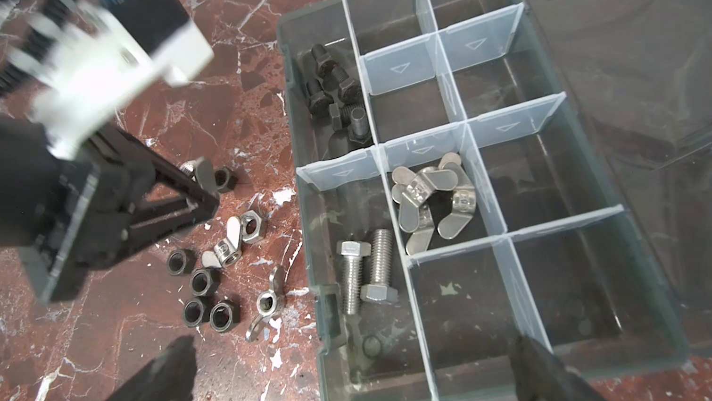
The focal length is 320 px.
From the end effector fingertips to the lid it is thirty-six centimetres.
